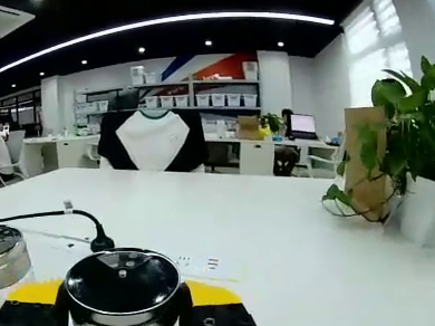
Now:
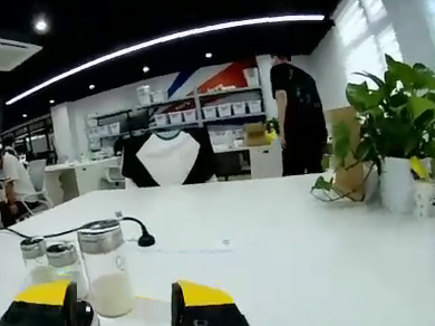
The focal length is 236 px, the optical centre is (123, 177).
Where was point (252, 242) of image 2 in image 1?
[249, 266]
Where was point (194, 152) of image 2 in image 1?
[182, 136]
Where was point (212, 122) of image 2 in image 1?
[204, 110]
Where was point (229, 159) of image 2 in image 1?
[218, 148]
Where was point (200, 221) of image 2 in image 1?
[180, 222]
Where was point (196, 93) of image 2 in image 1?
[191, 79]
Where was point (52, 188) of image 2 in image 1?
[32, 160]
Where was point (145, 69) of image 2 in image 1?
[141, 50]
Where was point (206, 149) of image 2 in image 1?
[196, 134]
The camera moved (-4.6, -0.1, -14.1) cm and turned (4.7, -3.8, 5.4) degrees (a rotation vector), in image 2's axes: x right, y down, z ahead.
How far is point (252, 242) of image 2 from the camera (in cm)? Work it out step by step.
Match in image 1: (249, 266)
Lens distortion: too large to triangulate
Estimated depth: about 39.0 cm
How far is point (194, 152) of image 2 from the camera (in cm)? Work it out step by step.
Match in image 1: (182, 136)
Lens distortion: small
With the camera's turn undone = (182, 136) rotated by (-4.7, 3.8, -5.4) degrees = (195, 149)
Parallax in y = 149 - 152 = -3 px, too small to triangulate
Estimated depth: about 112.4 cm
